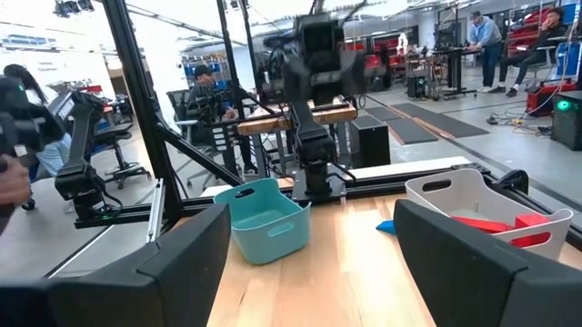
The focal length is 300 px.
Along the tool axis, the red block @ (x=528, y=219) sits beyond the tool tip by 24.3 cm.
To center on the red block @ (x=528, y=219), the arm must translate right.
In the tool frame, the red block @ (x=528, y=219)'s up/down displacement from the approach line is 15.5 cm down.
